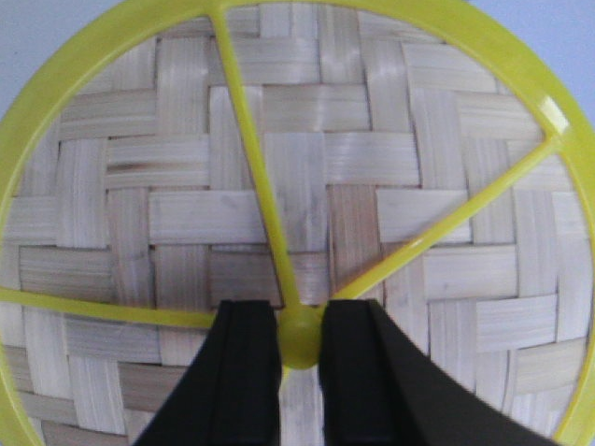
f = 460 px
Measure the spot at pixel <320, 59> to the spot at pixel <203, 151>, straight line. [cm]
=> It comes to 4.3 centimetres.
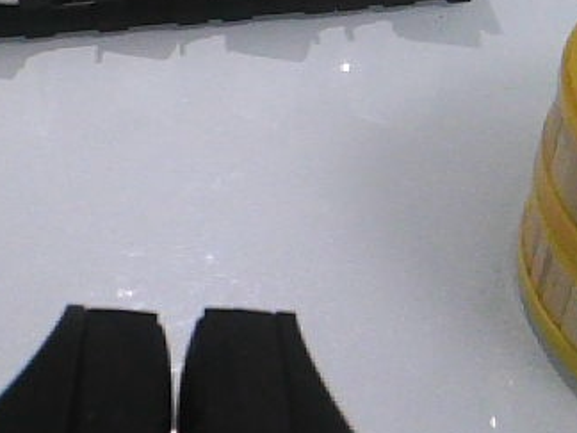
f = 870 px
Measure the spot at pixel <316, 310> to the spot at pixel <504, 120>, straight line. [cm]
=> It comes to 19.2 centimetres.
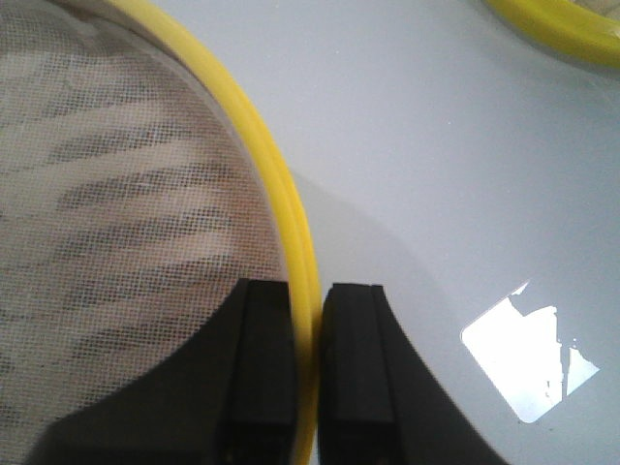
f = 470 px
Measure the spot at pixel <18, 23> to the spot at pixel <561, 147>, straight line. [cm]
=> It comes to 24.6 centimetres.
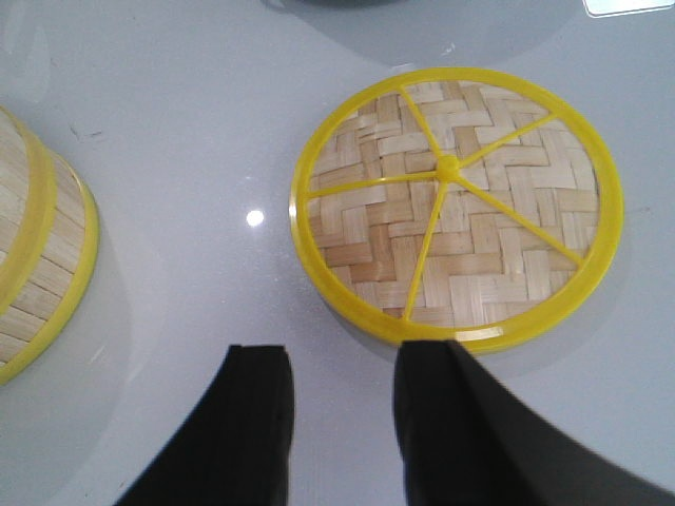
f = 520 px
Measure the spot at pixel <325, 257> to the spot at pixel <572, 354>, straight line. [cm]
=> It comes to 16.4 centimetres.
